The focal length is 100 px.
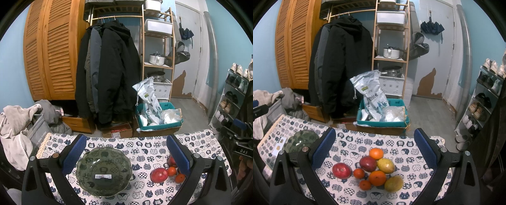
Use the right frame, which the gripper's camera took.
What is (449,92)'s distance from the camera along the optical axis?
1.414 metres

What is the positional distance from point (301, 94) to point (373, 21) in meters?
1.205

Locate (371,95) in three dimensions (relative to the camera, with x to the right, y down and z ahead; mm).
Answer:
(-27, -43, 664)

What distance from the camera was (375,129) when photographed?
2.095 ft

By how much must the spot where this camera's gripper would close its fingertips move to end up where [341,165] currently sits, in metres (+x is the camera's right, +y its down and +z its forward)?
(-0.127, 0.196, 0.160)

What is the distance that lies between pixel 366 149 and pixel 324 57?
24.88 inches

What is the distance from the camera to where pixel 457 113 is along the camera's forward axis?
1.081 m

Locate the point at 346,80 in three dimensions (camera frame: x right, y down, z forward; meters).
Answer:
(-0.212, -0.159, 0.689)

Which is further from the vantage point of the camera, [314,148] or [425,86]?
[425,86]

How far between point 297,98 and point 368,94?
2.733 feet

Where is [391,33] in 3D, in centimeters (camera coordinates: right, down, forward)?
(17.9, -73.5, 84.4)

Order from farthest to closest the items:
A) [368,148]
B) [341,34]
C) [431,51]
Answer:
[431,51] → [341,34] → [368,148]

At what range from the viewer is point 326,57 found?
56.1 cm

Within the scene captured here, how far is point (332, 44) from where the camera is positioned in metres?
0.537

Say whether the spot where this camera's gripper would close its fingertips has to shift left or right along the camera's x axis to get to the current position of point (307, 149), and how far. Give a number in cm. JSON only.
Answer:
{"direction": "left", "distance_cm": 6.0}

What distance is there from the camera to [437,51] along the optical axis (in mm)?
1203

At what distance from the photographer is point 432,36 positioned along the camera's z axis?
42.75 inches

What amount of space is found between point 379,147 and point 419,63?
4.738 feet

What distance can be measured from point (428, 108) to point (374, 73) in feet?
3.704

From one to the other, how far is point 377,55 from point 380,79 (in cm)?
35.4

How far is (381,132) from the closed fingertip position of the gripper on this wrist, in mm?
547

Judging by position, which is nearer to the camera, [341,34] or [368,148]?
[368,148]

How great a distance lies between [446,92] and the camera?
1.488m

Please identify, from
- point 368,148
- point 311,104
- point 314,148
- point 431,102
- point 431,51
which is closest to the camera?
point 314,148

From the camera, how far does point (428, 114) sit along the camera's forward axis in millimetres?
1244

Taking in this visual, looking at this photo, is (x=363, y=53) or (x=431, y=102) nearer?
(x=363, y=53)

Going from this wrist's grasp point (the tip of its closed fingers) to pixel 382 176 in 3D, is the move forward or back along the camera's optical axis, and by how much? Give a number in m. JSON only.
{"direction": "forward", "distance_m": 0.146}
